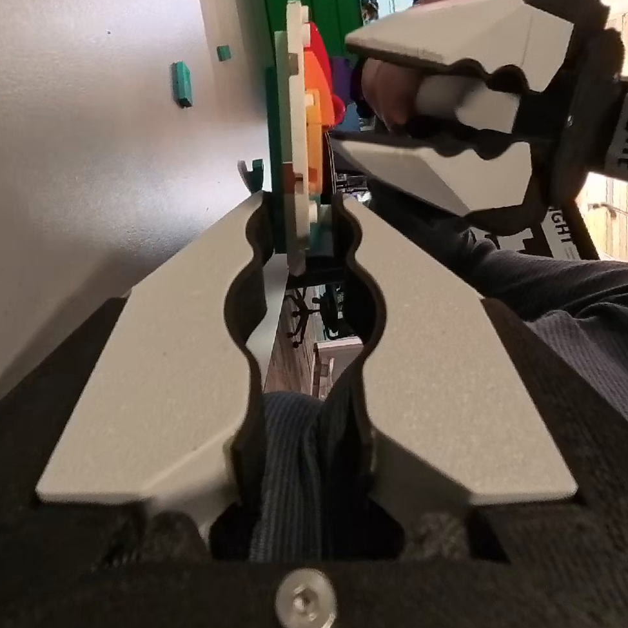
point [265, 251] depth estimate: 117 mm
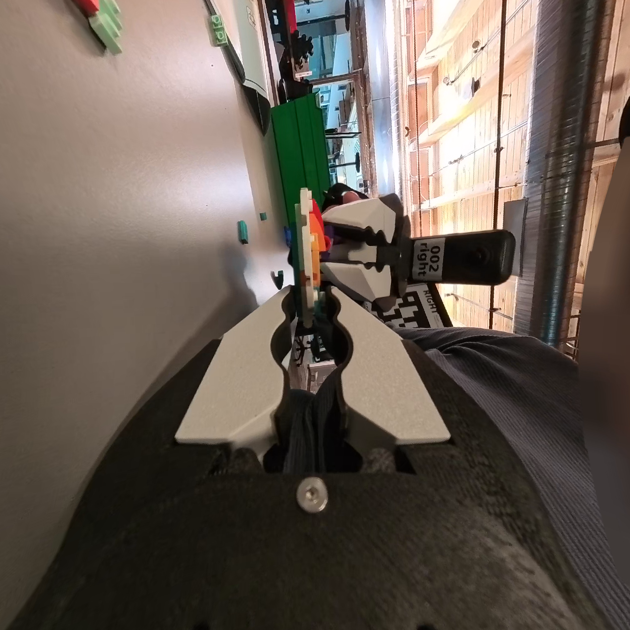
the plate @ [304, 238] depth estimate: 109 mm
